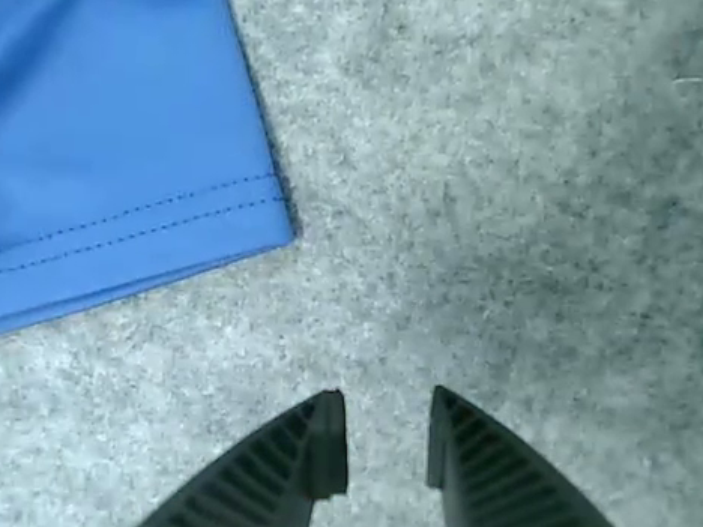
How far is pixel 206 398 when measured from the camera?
0.17 meters

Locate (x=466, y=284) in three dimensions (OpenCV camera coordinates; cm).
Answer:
(2.8, 0.5, 16.3)

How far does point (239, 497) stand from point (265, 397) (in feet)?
0.24

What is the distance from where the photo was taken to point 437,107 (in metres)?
0.16

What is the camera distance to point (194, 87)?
0.16 metres

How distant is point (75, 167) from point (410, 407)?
0.10m

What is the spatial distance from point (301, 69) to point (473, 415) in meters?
0.09

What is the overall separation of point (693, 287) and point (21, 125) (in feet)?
0.54

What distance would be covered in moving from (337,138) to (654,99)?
2.89 inches

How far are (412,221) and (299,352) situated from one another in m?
0.04

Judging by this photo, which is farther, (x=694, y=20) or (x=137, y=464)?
(x=137, y=464)

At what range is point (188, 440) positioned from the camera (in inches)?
6.89

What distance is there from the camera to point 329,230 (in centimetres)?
16.7

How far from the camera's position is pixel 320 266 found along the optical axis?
0.17m

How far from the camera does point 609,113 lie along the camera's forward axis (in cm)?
15.6

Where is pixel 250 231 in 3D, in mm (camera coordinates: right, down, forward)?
(-24, -7, 164)

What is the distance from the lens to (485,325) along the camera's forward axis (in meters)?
0.16

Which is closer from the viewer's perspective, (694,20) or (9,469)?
(694,20)

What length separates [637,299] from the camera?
159 mm

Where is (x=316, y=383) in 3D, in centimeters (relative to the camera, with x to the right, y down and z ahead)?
(-0.9, 3.0, 17.0)
